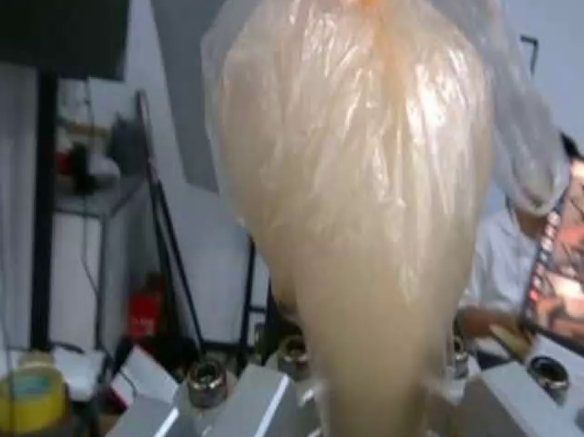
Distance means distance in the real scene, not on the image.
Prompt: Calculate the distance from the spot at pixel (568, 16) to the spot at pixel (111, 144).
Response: Roughly 2.76 m.

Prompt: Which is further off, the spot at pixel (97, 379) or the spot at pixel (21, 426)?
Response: The spot at pixel (97, 379).

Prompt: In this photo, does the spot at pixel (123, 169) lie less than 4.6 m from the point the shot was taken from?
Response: Yes.

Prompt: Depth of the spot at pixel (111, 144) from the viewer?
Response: Roughly 2.29 m.

